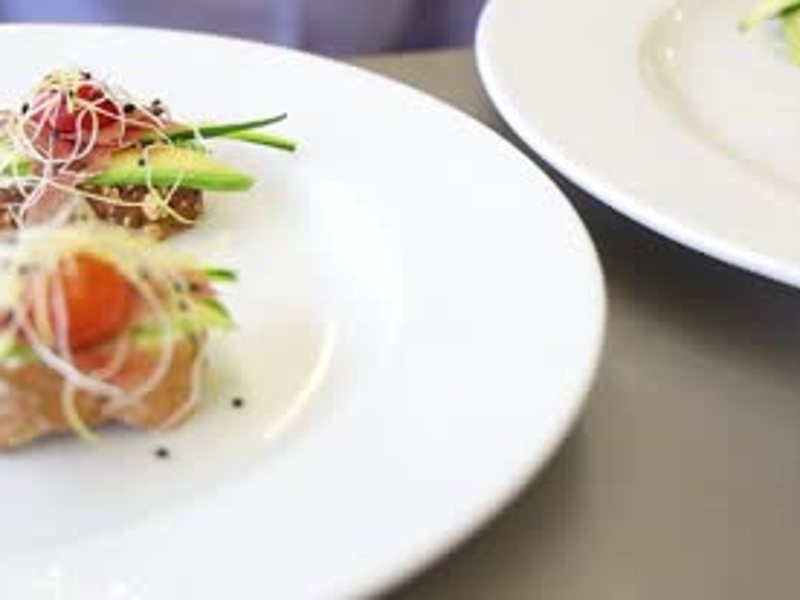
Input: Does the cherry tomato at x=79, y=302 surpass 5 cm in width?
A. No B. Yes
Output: A
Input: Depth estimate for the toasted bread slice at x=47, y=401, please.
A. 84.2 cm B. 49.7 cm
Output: B
